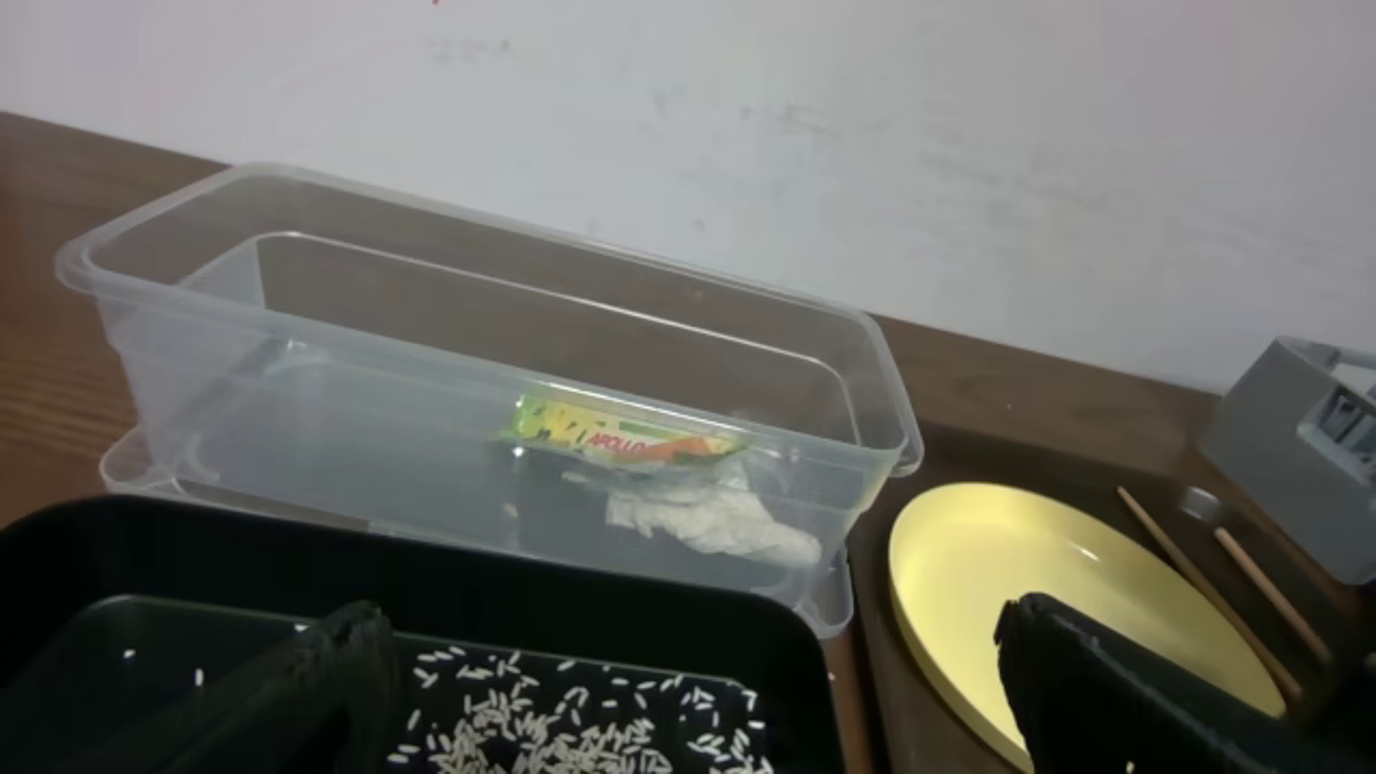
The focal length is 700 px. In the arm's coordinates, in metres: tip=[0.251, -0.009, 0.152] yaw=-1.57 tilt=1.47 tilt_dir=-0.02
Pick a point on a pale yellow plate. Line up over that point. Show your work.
Pale yellow plate: pixel (992, 545)
Going straight down, the gripper lands: below the image
Gap right in the image ≈ 0.209 m
Gap up in the image ≈ 0.216 m
Image right, in the arm's axes = (cos(yaw), sin(yaw)) = (cos(-1.57), sin(-1.57)) = (0.001, -1.000)
Image up, in the arm's axes = (-sin(yaw), cos(yaw)) = (1.000, 0.001)
Move = gap right * image right + gap up * image up = 0.209 * (0.001, -1.000) + 0.216 * (1.000, 0.001) = (0.216, -0.209) m
Goal = tip + move = (0.251, -0.009) + (0.216, -0.209) = (0.467, -0.218) m
Length of the move = sqrt(0.216^2 + (-0.209)^2) = 0.301 m
Lined up before moving (within 0.02 m)? 0.301 >= 0.02, so no
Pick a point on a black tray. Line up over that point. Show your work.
Black tray: pixel (175, 581)
Going straight down, the gripper lands: below the image
Gap right in the image ≈ -0.148 m
Gap up in the image ≈ 0.106 m
Image right, in the arm's axes = (cos(yaw), sin(yaw)) = (cos(-1.57), sin(-1.57)) = (0.001, -1.000)
Image up, in the arm's axes = (-sin(yaw), cos(yaw)) = (1.000, 0.001)
Move = gap right * image right + gap up * image up = -0.148 * (0.001, -1.000) + 0.106 * (1.000, 0.001) = (0.106, 0.148) m
Goal = tip + move = (0.251, -0.009) + (0.106, 0.148) = (0.357, 0.139) m
Length of the move = sqrt(0.106^2 + 0.148^2) = 0.182 m
Lined up before moving (within 0.02 m)? 0.182 >= 0.02, so no
